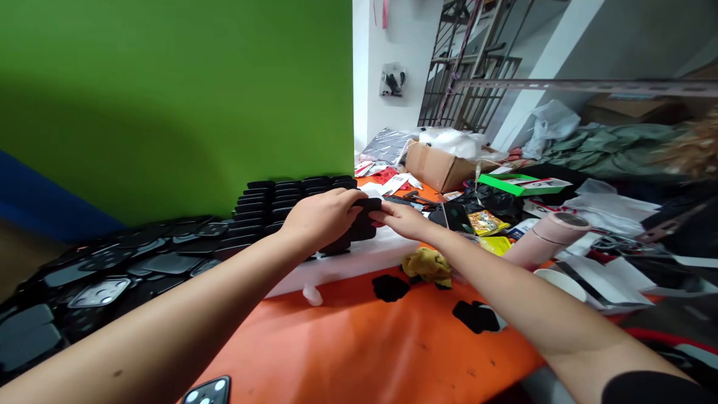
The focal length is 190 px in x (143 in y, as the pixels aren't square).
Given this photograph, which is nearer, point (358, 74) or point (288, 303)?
point (288, 303)

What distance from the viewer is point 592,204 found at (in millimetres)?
711

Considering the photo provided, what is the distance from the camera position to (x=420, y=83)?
0.984 m

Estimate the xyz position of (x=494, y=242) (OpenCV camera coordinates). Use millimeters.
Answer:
(381, 151, 503)

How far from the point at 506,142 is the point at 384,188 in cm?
178.2

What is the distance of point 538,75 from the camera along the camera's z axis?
1.359 metres

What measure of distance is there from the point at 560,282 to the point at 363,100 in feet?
3.968

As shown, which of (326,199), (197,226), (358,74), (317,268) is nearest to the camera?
(326,199)

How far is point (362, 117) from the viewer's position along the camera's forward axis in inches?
42.79

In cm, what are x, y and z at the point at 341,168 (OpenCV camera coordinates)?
(-4.4, -11.5, 50.3)

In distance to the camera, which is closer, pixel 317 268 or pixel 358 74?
pixel 317 268

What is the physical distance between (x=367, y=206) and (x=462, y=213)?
563mm

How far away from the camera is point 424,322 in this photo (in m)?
0.351

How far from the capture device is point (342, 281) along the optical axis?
44.2cm

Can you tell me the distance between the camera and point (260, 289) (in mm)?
174

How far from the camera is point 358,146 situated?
1.236 m

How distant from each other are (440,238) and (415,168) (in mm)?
696

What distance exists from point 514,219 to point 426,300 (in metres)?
0.470

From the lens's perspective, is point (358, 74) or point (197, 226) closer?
point (197, 226)

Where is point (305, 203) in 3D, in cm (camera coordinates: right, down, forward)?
(-6.7, 0.2, 24.8)

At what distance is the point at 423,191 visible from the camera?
0.816m

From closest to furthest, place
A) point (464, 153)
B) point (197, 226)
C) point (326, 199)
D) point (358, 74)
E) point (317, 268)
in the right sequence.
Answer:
point (326, 199), point (317, 268), point (197, 226), point (464, 153), point (358, 74)

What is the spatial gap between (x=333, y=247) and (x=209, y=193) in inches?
15.51
